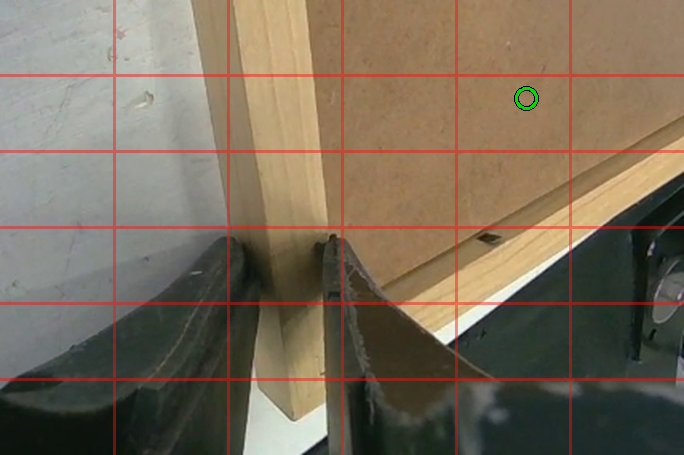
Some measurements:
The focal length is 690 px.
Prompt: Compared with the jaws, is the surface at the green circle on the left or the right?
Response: right

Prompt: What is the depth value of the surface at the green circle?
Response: 19.0cm

